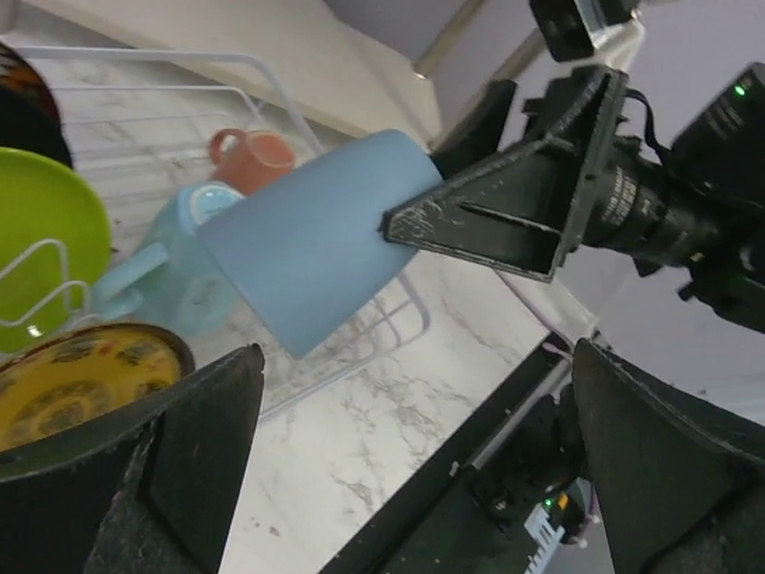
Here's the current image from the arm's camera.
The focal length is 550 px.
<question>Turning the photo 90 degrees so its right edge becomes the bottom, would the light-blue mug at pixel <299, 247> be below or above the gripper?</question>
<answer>above</answer>
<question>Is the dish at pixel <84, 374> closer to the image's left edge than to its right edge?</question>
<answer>yes</answer>
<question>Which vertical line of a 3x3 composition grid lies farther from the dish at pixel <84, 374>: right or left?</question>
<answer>right</answer>
